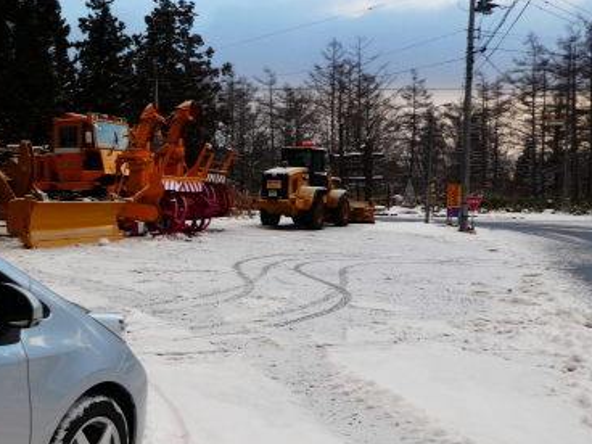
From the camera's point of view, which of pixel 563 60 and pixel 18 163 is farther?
pixel 563 60

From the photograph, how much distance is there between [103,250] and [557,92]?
57.2 metres

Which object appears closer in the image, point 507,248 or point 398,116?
point 507,248

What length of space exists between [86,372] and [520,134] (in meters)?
69.9

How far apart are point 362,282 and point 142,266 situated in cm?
389

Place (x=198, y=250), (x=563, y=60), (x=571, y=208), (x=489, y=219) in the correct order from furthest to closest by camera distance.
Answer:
(x=563, y=60)
(x=571, y=208)
(x=489, y=219)
(x=198, y=250)

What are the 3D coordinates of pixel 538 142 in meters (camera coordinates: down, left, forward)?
(-7.61, -23.08, 66.60)

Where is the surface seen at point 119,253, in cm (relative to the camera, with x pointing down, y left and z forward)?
(64, 359, 1359)

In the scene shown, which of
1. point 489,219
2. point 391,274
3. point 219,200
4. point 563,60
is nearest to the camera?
point 391,274

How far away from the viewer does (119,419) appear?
115 inches

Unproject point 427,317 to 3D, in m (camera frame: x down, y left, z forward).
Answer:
(1.13, -1.54, 8.10)

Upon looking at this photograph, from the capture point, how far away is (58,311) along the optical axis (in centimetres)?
275

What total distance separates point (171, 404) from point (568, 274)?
10431 mm

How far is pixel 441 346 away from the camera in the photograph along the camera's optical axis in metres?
6.63

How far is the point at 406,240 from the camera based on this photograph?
20.7 meters

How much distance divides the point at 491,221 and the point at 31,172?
98.3ft

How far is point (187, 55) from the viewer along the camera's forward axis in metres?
46.9

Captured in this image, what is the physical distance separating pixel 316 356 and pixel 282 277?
205 inches

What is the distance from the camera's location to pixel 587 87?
5942cm

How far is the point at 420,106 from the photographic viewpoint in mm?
64481

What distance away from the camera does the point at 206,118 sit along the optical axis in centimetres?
4377

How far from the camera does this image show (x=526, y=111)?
217ft

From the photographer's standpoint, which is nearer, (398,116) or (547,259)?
(547,259)
